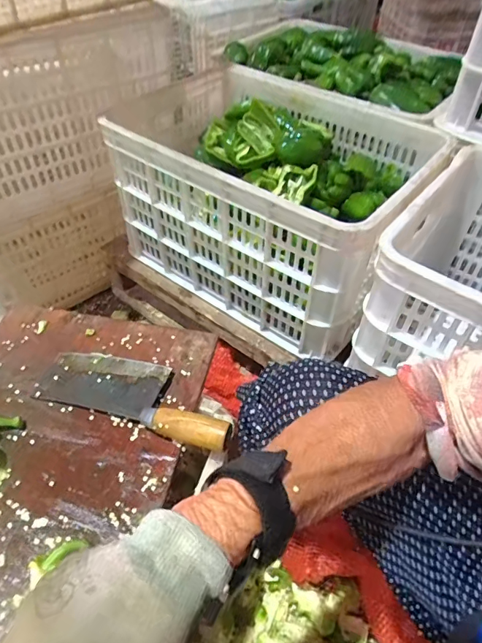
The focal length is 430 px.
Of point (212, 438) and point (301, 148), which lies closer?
point (212, 438)

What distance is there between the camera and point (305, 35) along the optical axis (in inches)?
45.62

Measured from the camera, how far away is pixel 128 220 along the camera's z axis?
2.900ft

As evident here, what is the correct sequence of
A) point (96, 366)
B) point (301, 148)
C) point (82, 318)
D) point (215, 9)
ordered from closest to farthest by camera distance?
point (96, 366), point (82, 318), point (301, 148), point (215, 9)

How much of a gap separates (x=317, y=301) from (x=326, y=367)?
28.8 centimetres

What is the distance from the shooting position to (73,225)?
949 mm

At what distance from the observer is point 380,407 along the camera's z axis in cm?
28.7

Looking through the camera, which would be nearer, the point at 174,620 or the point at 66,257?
the point at 174,620

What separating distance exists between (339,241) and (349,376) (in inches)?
9.51

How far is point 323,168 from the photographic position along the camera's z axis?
2.752 ft

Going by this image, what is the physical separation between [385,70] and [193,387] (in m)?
0.80

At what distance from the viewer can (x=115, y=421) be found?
49.1 centimetres

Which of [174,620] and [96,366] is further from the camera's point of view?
[96,366]

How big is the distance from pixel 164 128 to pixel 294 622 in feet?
3.06

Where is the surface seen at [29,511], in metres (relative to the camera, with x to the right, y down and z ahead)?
(-0.206, 0.185, 0.423)

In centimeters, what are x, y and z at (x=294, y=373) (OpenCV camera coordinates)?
(4.8, 4.6, 38.6)

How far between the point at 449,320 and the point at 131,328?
0.40 metres

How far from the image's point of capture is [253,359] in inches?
32.09

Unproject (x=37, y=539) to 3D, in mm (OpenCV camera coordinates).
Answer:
(-190, 203, 405)

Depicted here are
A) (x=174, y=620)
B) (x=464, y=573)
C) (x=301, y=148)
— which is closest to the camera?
(x=174, y=620)

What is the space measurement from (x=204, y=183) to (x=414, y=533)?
52.7 cm

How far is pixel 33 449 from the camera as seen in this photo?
18.48 inches

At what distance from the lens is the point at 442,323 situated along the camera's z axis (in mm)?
515
